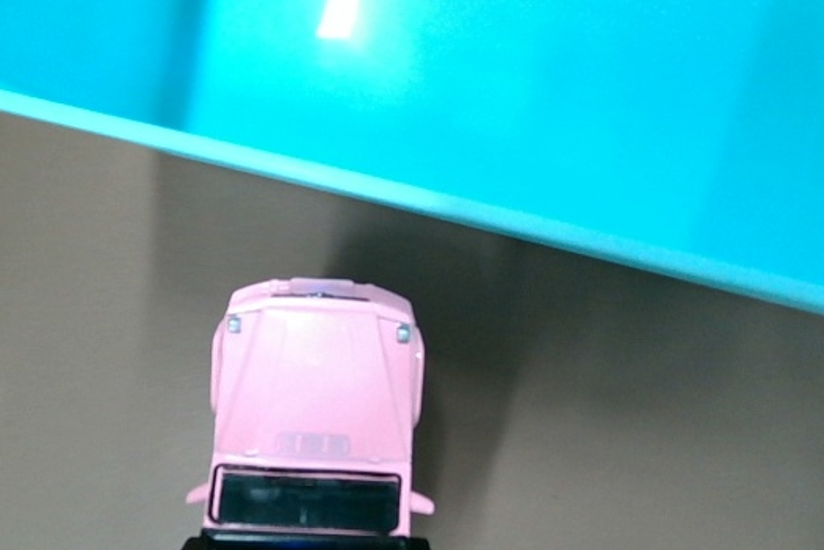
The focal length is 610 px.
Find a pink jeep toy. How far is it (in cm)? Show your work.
Pixel: (317, 378)
Opposite edges: (309, 531), (316, 279)
Size in pixels = sqrt((316 - 309)^2 + (531 - 279)^2) = 252 px
Real size ≈ 5.9 cm
Depth = focal length * real size / size in pixels = 610 * 5.9 / 252 = 14.3 cm
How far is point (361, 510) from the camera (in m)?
0.135
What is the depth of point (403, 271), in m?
0.197
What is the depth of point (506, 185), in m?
0.189
